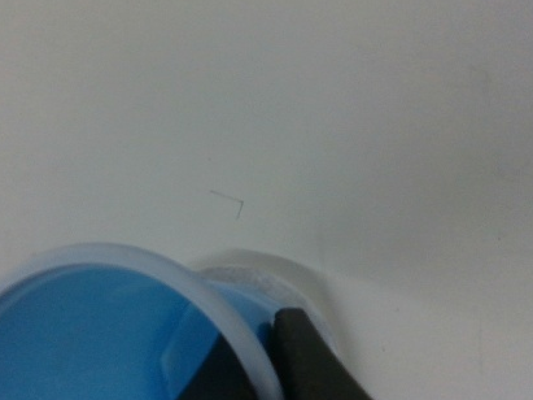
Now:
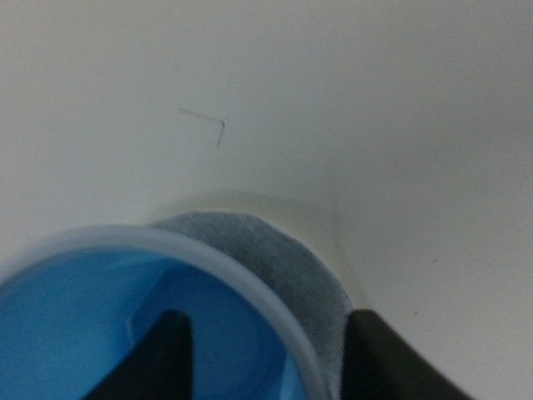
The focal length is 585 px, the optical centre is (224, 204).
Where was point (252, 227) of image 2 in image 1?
[261, 279]
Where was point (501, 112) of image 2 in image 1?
[444, 201]
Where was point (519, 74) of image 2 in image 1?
[457, 174]
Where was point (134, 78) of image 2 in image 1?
[176, 166]
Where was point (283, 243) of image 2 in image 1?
[284, 292]
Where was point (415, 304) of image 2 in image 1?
[383, 342]
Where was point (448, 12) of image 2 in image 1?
[405, 128]
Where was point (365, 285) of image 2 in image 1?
[345, 326]
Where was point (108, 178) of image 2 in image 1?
[153, 239]
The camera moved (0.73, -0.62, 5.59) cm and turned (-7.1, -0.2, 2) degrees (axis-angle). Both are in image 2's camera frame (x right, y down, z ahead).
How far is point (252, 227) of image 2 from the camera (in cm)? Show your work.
In image 1: (261, 279)
Lens distortion: small
Without the rotation = (261, 279) rotated by (7.1, 0.2, -2) degrees = (264, 205)
Shift in y = 205 - 227 = -22 px
Pixels from centre = 205 - 204 = 1 px
Depth = (focal length * move down - pixels from centre * move ahead) / shift = (585 * (-0.62) - 1 * 5.59) / (-22) = (-362.7 - 5.59) / (-22) = -368.29 / (-22) = 16.7 cm
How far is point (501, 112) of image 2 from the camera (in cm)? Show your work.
In image 1: (444, 201)
Lens distortion: small
Without the rotation = (444, 201) rotated by (7.1, 0.2, -2) degrees = (447, 120)
Shift in x = 447 - 501 = -54 px
Pixels from centre = 447 - 224 = 223 px
Depth = (focal length * move right - pixels from centre * move ahead) / shift = (585 * 0.73 - 223 * 5.59) / (-54) = (427.05 - 1246.57) / (-54) = -819.52 / (-54) = 15.2 cm
